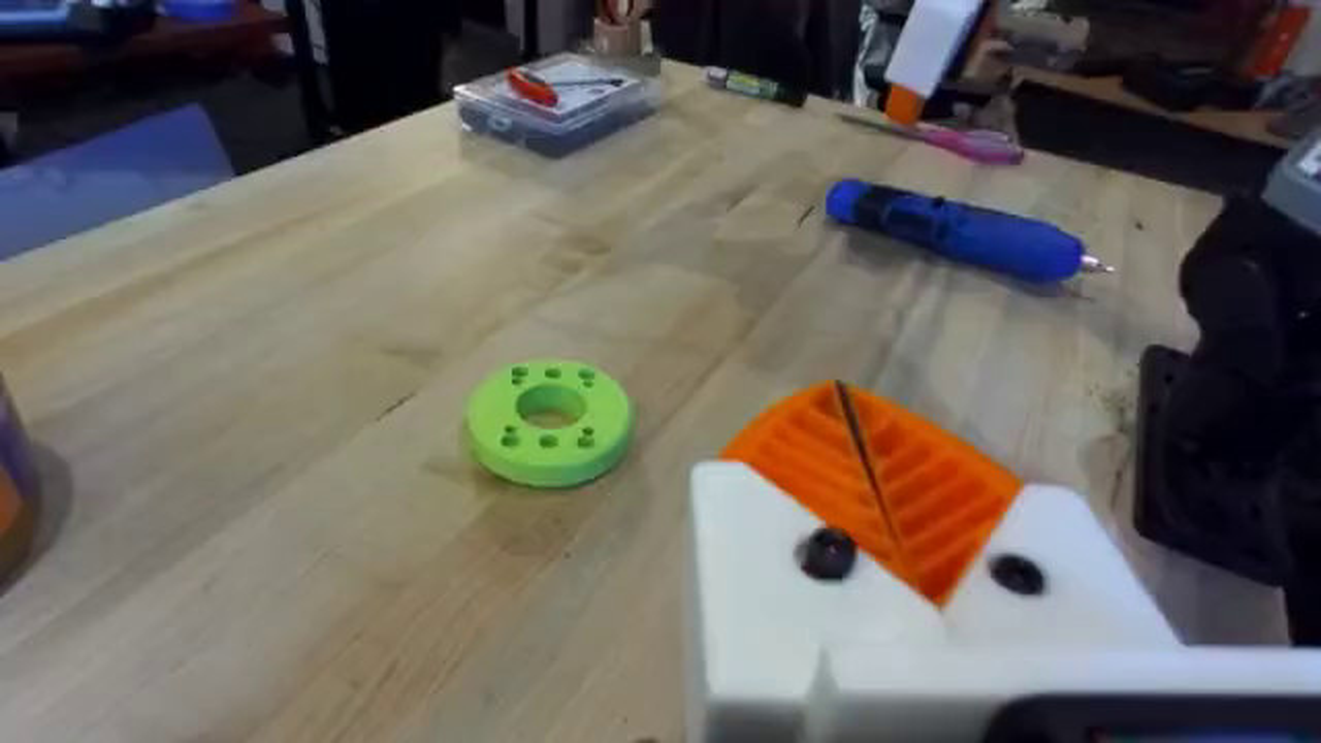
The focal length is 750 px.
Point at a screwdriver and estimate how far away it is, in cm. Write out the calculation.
Pixel: (950, 223)
Endpoints: (825, 195), (1106, 271)
Size in pixels = √((1106 − 825)² + (271 − 195)²) = 291 px
Actual size ≈ 24.6 cm
Depth = focal length × actual size / size in pixels = 750 × 24.6 / 291 = 63.4 cm
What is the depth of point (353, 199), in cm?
62.5
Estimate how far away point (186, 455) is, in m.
0.384
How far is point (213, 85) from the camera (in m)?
3.264
